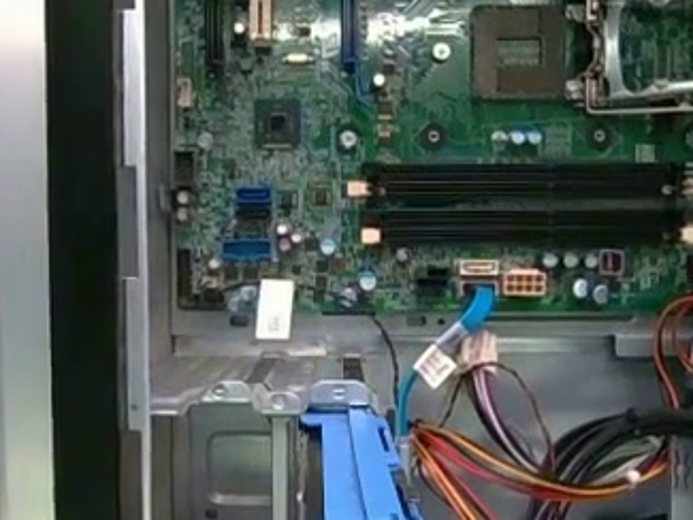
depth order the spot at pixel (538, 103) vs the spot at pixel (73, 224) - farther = spot at pixel (538, 103)
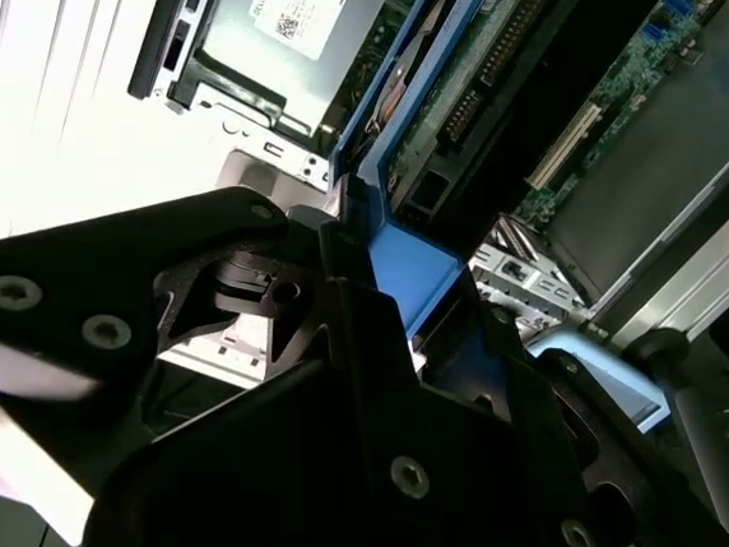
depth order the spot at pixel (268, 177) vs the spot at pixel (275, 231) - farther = spot at pixel (268, 177)
